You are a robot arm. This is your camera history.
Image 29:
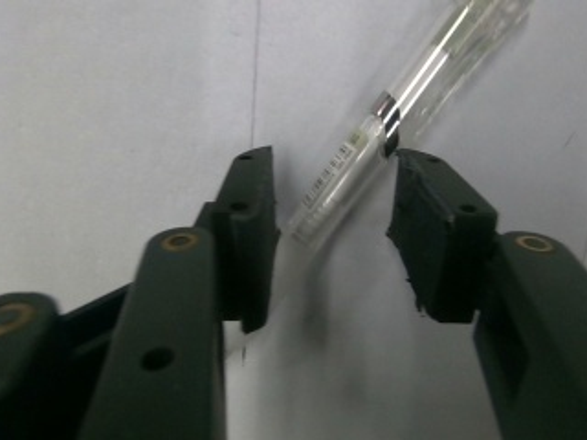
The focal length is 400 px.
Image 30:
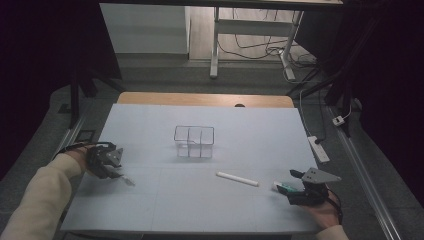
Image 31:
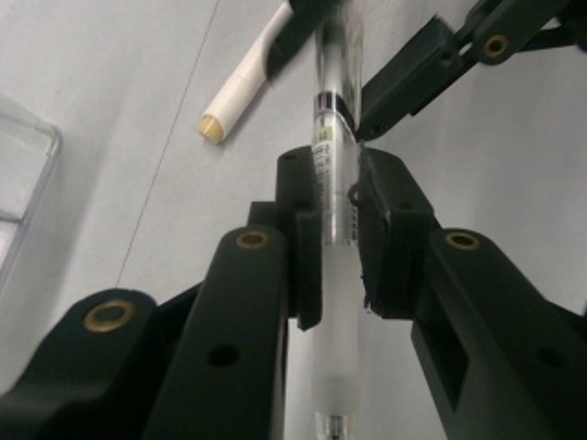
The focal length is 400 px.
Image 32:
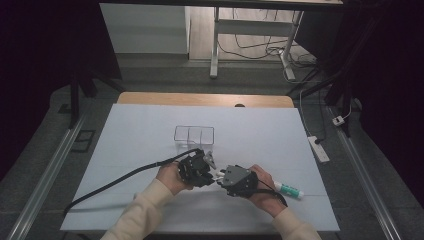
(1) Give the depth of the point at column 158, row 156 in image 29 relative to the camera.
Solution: around 11.3 cm
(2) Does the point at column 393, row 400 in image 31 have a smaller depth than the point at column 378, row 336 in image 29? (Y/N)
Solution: N
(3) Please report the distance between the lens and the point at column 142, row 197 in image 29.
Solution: around 11.6 cm
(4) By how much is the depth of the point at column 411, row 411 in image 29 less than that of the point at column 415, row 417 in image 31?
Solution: 3.9 cm
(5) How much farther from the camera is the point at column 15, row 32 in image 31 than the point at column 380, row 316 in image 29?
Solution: 6.7 cm
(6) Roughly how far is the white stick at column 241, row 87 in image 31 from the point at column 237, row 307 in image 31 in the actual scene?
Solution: around 12.5 cm
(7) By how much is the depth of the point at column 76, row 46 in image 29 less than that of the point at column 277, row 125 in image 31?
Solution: 6.7 cm
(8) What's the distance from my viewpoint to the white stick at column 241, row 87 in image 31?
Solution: around 16.7 cm
